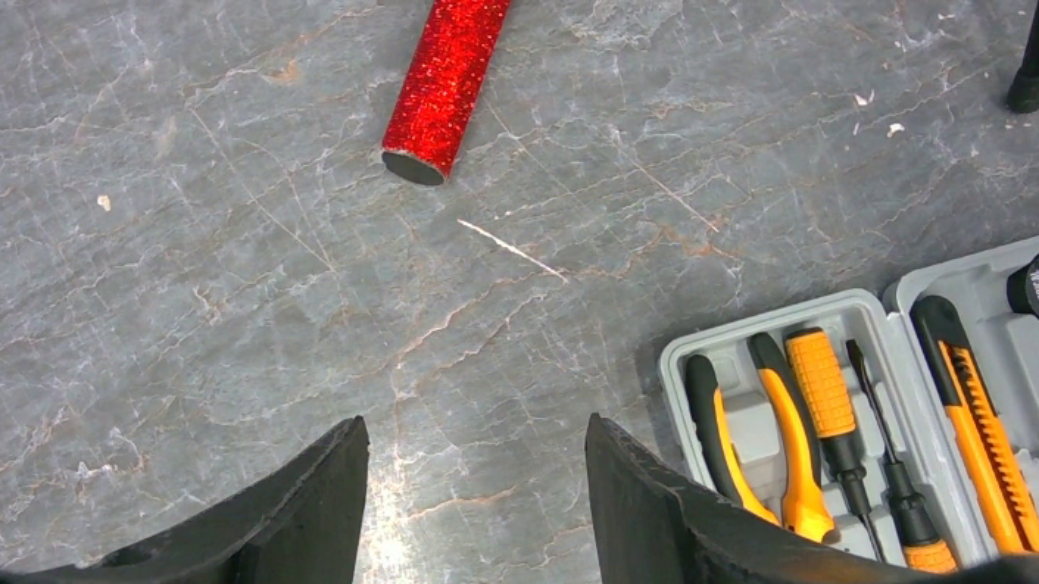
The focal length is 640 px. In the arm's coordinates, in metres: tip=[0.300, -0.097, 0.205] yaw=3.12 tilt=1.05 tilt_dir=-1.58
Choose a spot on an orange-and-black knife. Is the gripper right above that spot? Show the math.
Orange-and-black knife: at (1005, 500)
Going straight down, the gripper lands at: (486, 450)
Offset right in the image ≈ 0.260 m
Offset up in the image ≈ -0.025 m
Image right, in the arm's axes = (cos(yaw), sin(yaw)) = (cos(3.12), sin(3.12)) = (-1.000, 0.022)
Image up, in the arm's axes = (-sin(yaw), cos(yaw)) = (-0.022, -1.000)
Move = offset right · image right + offset up · image up = 0.260 · (-1.000, 0.022) + (-0.025) · (-0.022, -1.000) = (-0.259, 0.031) m
Target = tip + move = (0.300, -0.097) + (-0.259, 0.031) = (0.041, -0.066) m
Length of the move = √((-0.259)² + 0.031²) = 0.261 m
Lined up (within 0.02 m)? 0.261 ≥ 0.02, so no
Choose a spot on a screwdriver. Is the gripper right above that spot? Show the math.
Screwdriver: at (923, 547)
Going straight down, the gripper lands at: (486, 450)
Offset right in the image ≈ 0.217 m
Offset up in the image ≈ -0.048 m
Image right, in the arm's axes = (cos(yaw), sin(yaw)) = (cos(3.12), sin(3.12)) = (-1.000, 0.022)
Image up, in the arm's axes = (-sin(yaw), cos(yaw)) = (-0.022, -1.000)
Move = offset right · image right + offset up · image up = 0.217 · (-1.000, 0.022) + (-0.048) · (-0.022, -1.000) = (-0.216, 0.053) m
Target = tip + move = (0.300, -0.097) + (-0.216, 0.053) = (0.084, -0.044) m
Length of the move = √((-0.216)² + 0.053²) = 0.222 m
Lined up (within 0.02 m)? 0.222 ≥ 0.02, so no
